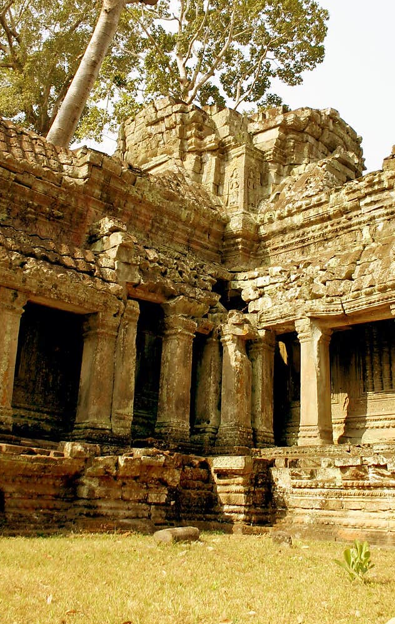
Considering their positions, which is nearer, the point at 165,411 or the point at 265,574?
the point at 265,574

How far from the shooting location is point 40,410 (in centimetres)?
1234

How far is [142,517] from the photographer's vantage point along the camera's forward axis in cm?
931

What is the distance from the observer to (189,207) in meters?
14.7

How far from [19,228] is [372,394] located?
295 inches

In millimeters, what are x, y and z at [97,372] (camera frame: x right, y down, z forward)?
(-1713, 1037, 11397)

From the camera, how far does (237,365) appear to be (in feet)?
42.9

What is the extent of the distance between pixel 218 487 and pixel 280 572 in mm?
4146

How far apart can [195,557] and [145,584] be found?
5.09 ft

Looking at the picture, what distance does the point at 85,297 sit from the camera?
11.3m

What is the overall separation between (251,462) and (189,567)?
406 cm

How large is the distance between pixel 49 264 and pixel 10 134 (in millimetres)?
3009

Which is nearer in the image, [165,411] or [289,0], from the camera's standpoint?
[165,411]

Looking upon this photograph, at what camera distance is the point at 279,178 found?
57.0ft

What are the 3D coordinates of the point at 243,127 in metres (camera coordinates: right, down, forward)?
(1.32, -5.30, 18.68)

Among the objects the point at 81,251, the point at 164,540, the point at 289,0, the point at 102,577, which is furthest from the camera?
the point at 289,0

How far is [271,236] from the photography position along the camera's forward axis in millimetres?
15282

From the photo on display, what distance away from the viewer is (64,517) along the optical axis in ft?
28.5

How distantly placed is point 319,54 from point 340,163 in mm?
12413

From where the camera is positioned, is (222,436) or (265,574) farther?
(222,436)

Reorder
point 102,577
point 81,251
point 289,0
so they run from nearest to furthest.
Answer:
point 102,577
point 81,251
point 289,0

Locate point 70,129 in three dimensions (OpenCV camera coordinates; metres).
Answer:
(-3.62, -5.22, 18.80)

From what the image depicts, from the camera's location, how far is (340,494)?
9.64 meters
